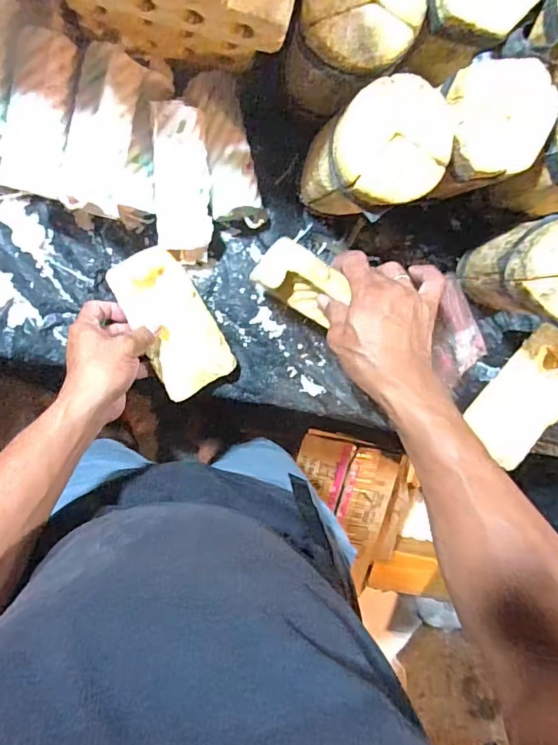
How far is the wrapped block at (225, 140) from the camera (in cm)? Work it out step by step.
Edge pixels: (211, 70), (248, 227)
True size ≈ 16.7 cm
Size in pixels = sqrt((248 - 211)^2 + (227 - 70)^2) = 161 px
Focal length ≈ 470 px
Distance from the camera = focal length * true size / size in pixels = 470 * 16.7 / 161 = 48.8 cm
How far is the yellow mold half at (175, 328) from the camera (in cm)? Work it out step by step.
Edge pixels: (134, 253), (207, 385)
True size ≈ 16.7 cm
Size in pixels = sqrt((207 - 134)^2 + (385 - 253)^2) = 151 px
Distance from the camera = focal length * true size / size in pixels = 470 * 16.7 / 151 = 52.0 cm
